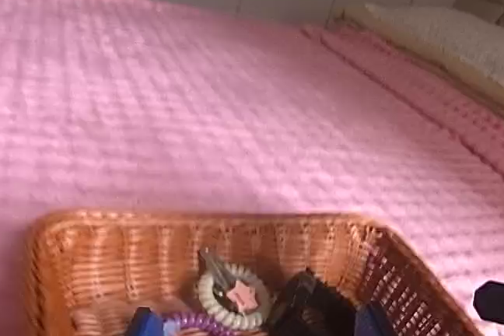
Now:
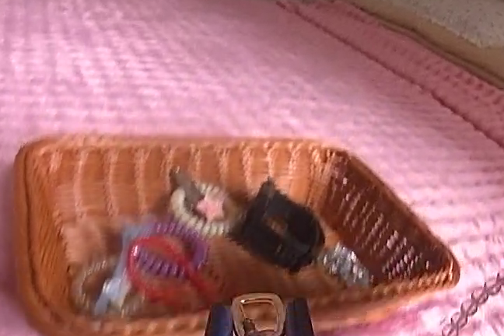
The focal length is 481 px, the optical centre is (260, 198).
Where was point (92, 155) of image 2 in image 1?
[111, 232]
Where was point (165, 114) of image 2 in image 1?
[189, 167]
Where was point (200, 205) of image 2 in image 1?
[230, 294]
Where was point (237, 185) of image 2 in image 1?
[270, 266]
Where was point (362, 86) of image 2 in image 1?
[391, 132]
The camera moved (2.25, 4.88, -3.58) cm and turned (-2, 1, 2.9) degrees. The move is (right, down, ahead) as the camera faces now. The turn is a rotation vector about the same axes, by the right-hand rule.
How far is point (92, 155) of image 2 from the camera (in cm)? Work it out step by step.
Same point in image 1: (111, 232)
Lens distortion: too large to triangulate
Depth ≈ 34.1 cm
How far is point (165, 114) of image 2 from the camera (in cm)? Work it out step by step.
Same point in image 1: (189, 167)
Lens distortion: small
Corrected for the turn = (189, 167) rotated by (2, -1, -2.9) degrees = (178, 154)
Shift in y = 154 − 114 = 40 px
Pixels from centre = 154 − 198 = -44 px
Depth = (focal length × move down − pixels from centre × move ahead) / shift = (481 × 4.88 − (-44) × (-3.58)) / 40 = (2347.28 − 157.52) / 40 = 2189.76 / 40 = 54.7 cm
